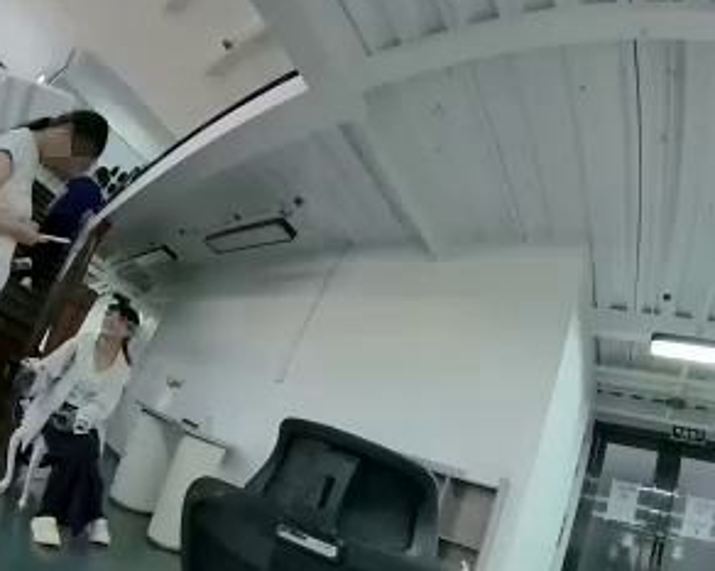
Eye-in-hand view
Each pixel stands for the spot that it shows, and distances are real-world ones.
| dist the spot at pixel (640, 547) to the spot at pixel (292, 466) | 397 cm. |
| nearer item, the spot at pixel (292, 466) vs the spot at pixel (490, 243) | The spot at pixel (292, 466). |
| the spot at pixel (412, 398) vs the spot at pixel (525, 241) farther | The spot at pixel (525, 241). |
